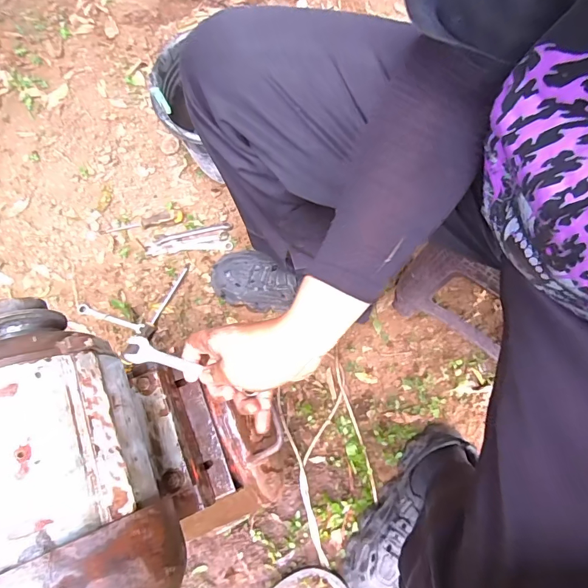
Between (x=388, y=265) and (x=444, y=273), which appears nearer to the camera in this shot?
(x=388, y=265)

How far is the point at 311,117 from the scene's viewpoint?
0.413 m

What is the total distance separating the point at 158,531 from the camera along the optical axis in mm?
289

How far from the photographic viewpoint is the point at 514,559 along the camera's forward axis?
0.830ft

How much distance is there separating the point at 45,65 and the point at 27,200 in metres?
0.372

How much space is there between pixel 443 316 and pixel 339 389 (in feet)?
0.752

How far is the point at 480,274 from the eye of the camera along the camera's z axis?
551 millimetres

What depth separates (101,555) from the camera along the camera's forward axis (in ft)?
0.822

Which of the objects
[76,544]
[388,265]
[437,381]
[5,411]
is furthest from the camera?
[437,381]

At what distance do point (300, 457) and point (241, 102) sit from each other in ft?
1.889

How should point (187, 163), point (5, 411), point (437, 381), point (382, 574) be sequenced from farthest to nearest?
1. point (187, 163)
2. point (437, 381)
3. point (382, 574)
4. point (5, 411)

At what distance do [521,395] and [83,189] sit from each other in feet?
3.048

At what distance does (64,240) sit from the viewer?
858mm

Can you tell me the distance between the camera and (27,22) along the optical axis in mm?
1037

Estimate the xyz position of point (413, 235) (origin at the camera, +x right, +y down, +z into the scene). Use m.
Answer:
(0.100, -0.049, 0.341)

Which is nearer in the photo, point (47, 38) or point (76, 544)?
point (76, 544)

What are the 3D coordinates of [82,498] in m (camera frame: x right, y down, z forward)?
(-0.144, 0.139, 0.268)

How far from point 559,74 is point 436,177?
0.107 m

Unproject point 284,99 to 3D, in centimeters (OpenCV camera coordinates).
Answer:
(-1.0, -19.7, 40.6)

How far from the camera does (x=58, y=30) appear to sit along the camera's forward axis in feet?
3.321

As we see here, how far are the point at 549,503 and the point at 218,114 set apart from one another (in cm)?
43.7

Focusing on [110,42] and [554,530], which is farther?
[110,42]

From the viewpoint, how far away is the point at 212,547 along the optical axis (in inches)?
26.40
